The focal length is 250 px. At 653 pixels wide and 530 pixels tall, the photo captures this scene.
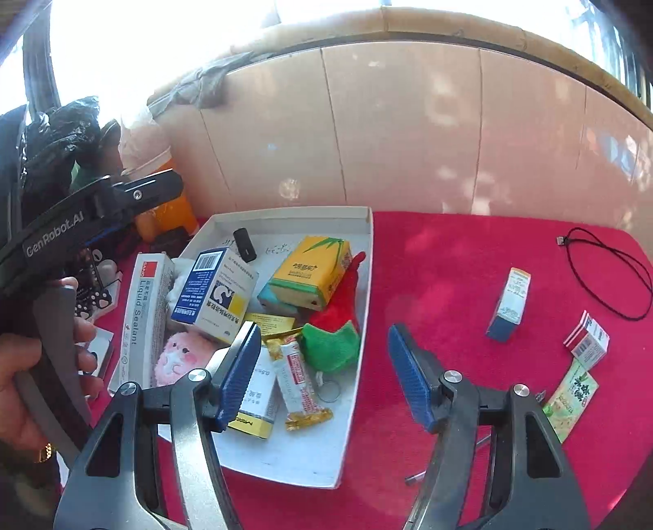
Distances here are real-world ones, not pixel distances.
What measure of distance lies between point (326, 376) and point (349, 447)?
0.068m

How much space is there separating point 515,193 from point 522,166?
0.047 meters

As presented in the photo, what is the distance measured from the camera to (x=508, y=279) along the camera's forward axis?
20.0 centimetres

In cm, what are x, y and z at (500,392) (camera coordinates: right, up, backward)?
(6.4, -4.5, -6.6)

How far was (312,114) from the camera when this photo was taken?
0.944ft

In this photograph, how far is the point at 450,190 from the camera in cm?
32.3

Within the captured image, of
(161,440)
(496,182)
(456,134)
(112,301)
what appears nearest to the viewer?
(161,440)

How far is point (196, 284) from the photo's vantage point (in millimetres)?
213

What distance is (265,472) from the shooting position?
151 mm

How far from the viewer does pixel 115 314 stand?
0.308 metres

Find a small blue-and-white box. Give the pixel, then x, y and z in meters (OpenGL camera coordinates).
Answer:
(509, 305), at (0.168, -0.035, -0.180)

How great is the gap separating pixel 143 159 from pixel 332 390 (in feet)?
1.253

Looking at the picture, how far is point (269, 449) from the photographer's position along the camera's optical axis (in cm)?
16.7

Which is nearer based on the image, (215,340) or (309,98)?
(215,340)

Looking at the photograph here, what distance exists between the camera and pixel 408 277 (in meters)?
0.275

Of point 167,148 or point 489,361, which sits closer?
point 489,361

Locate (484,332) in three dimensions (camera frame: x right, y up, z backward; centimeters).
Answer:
(15.9, -6.5, -20.6)

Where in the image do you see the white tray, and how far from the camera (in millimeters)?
(359, 347), 188 millimeters

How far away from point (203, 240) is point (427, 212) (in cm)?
34.5
